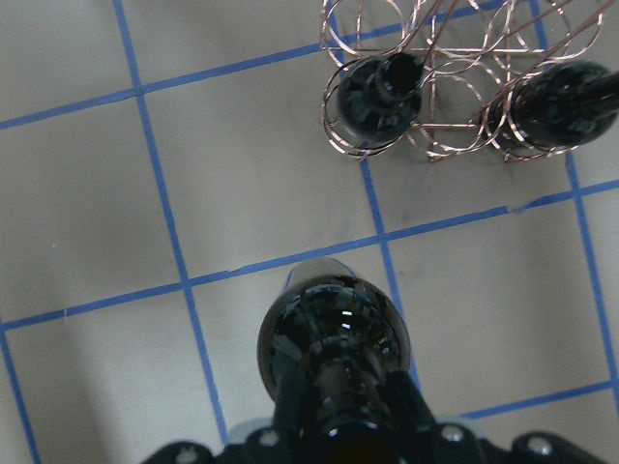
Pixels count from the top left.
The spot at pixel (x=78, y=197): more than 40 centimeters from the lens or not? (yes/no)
Yes
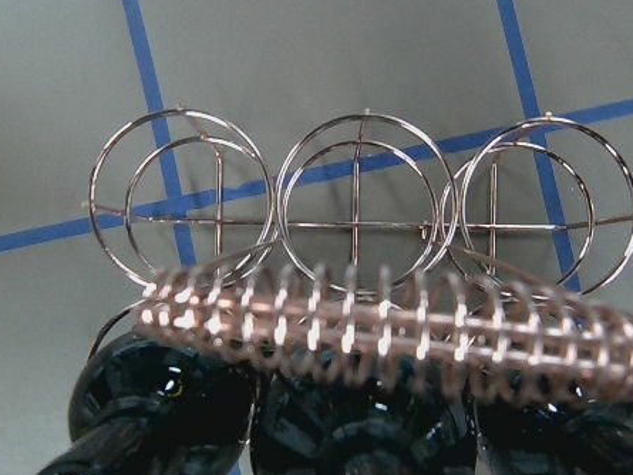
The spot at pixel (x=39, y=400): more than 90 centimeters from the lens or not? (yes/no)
No
